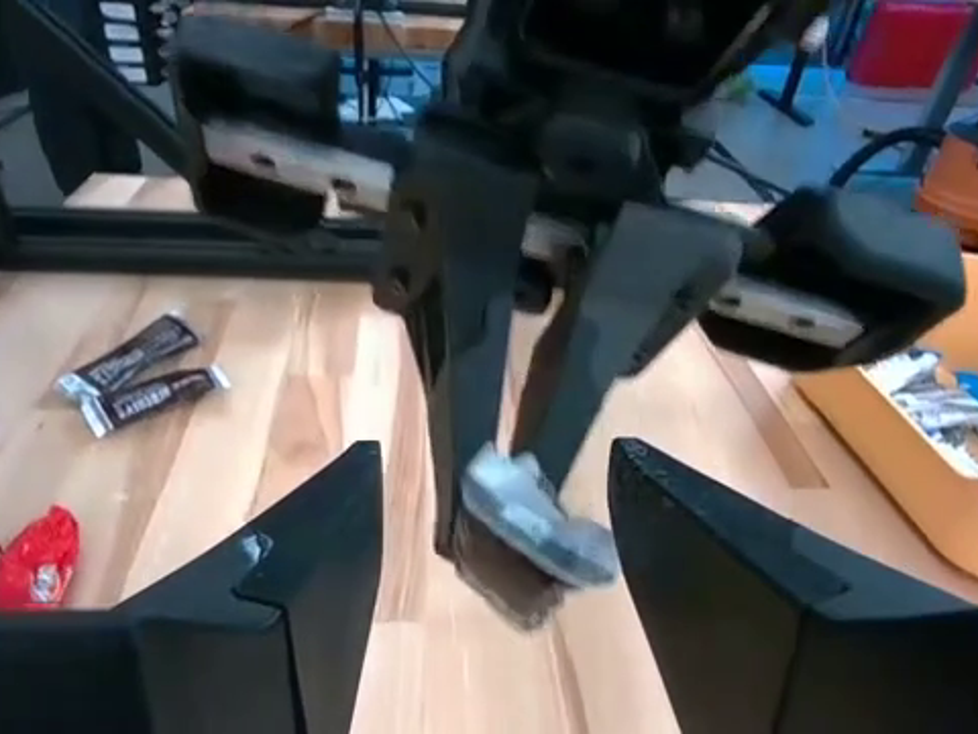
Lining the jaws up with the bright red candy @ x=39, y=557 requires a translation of 18 cm left and 11 cm down.
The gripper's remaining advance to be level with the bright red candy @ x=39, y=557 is 13 cm.
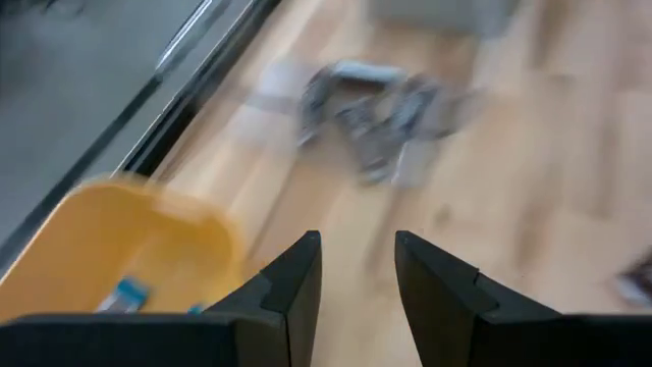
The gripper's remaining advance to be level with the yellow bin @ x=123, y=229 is 14 cm.
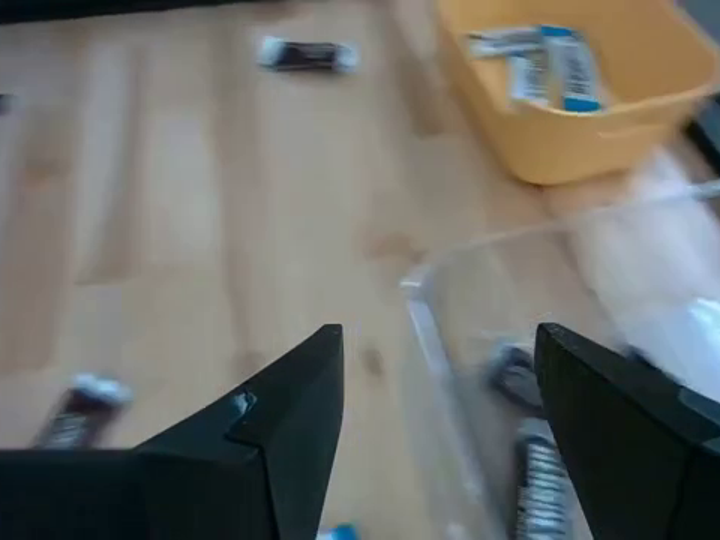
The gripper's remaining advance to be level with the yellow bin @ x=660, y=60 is 28 cm.
